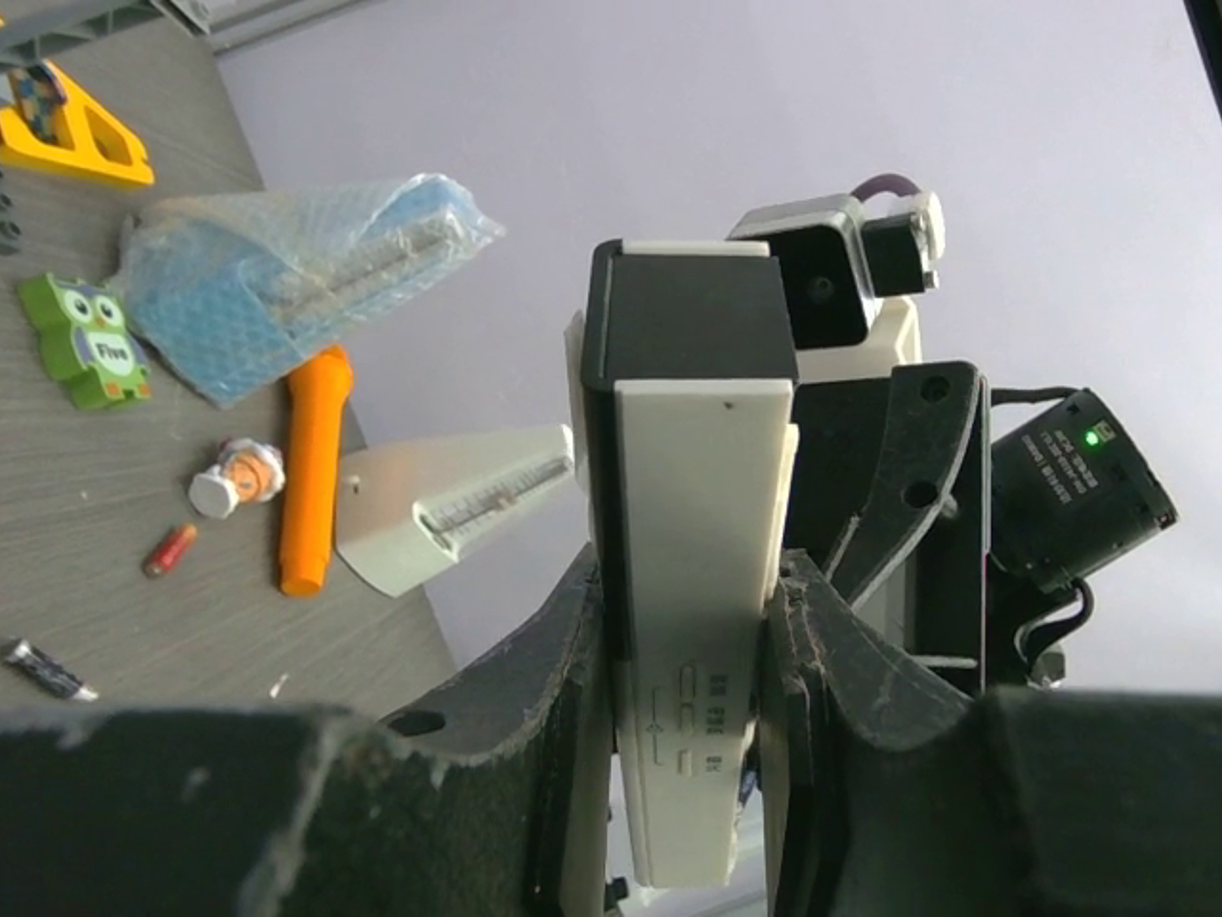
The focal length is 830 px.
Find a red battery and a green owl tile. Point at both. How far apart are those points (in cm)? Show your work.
Red battery: at (184, 533), depth ~ 47.0 cm
Green owl tile: at (94, 358), depth ~ 43.3 cm
Difference across the image ~ 9.9 cm
Depth difference = 47.0 - 43.3 = 3.7 cm
Straight-line distance = sqrt(difference across the image**2 + depth difference**2) = sqrt(9.9**2 + 3.7**2) = 10.6 cm
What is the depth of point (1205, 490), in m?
0.868
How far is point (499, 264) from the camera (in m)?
0.826
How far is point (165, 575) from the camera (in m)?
0.451
